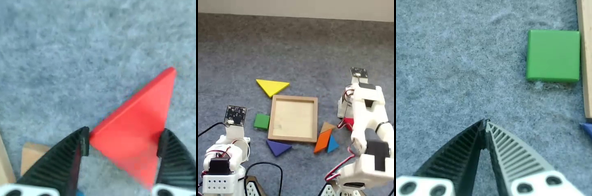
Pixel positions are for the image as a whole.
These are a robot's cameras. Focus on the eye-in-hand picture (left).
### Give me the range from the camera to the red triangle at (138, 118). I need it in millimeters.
roughly 110 mm

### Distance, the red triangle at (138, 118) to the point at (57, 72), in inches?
roughly 2.2 in

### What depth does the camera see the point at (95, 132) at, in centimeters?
roughly 11.6 cm

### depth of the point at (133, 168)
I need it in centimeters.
roughly 12.7 cm

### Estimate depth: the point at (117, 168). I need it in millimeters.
roughly 142 mm

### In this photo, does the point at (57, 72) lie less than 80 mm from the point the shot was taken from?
no

